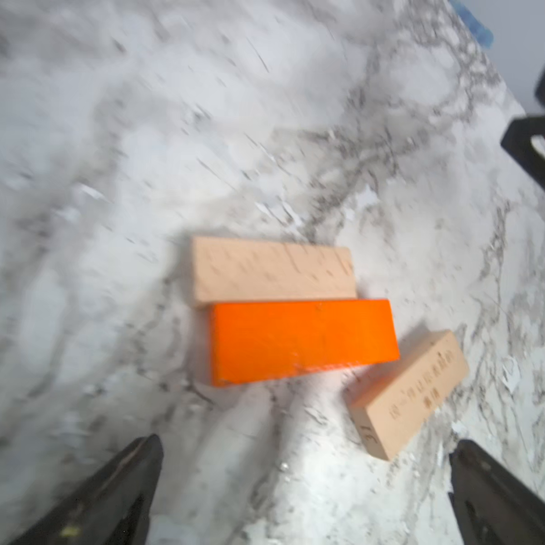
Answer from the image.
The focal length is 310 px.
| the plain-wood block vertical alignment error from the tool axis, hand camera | Up 29 mm. |
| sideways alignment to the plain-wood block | Left 13 mm. |
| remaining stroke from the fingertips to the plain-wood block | 59 mm. |
